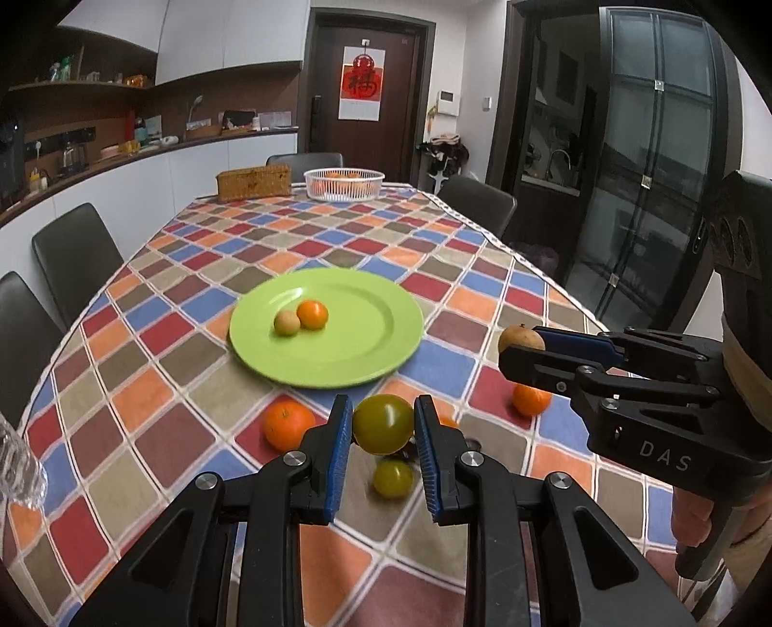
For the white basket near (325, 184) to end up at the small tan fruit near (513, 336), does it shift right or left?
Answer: Right
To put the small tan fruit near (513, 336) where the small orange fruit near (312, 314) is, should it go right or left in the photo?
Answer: Left
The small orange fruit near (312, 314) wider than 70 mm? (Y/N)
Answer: N
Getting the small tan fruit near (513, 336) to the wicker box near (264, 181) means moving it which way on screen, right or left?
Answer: Left
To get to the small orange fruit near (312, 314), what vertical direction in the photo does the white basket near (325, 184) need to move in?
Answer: Down
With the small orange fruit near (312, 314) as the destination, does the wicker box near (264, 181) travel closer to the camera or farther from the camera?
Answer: Closer
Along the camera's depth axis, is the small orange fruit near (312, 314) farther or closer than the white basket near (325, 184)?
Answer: Closer
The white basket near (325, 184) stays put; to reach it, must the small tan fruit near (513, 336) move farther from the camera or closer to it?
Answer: Farther
